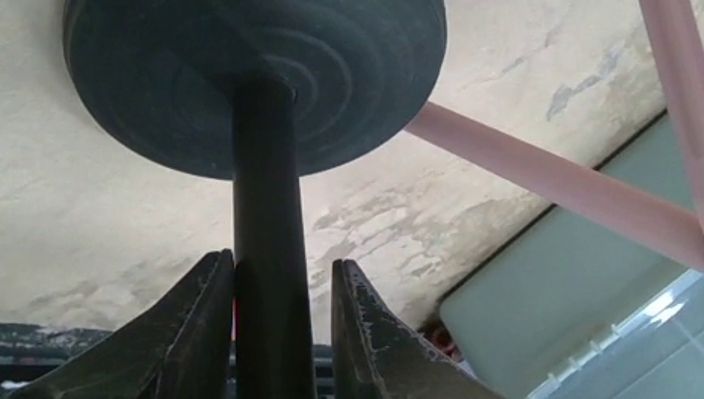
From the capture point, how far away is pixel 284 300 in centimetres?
14.1

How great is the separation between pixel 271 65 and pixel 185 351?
0.102 meters

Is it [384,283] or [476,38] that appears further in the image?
[384,283]

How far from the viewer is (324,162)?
0.688ft

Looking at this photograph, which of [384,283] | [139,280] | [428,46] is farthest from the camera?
[384,283]

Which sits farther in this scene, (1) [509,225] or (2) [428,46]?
(1) [509,225]

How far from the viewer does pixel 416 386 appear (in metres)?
0.077

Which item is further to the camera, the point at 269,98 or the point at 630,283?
the point at 630,283

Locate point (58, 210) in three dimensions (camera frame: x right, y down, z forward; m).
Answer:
(-0.108, 0.004, 0.234)

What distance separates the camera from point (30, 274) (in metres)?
0.253

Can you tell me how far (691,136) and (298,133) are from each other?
0.105m

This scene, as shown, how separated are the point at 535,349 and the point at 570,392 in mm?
39

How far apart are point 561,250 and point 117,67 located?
44.6cm

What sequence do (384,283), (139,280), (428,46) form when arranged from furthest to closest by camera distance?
(384,283), (139,280), (428,46)

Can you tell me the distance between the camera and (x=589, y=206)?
0.623 ft

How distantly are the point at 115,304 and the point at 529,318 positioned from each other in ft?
1.142

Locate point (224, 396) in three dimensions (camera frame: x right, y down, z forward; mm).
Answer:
(-25, 37, 125)

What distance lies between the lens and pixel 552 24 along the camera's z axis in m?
0.332

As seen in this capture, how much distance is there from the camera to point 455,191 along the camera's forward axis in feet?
1.396

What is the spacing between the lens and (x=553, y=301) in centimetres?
53.4

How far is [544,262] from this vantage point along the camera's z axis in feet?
1.797

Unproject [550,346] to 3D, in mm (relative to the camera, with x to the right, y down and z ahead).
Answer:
(154, 114, 523)

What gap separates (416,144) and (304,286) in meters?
0.210
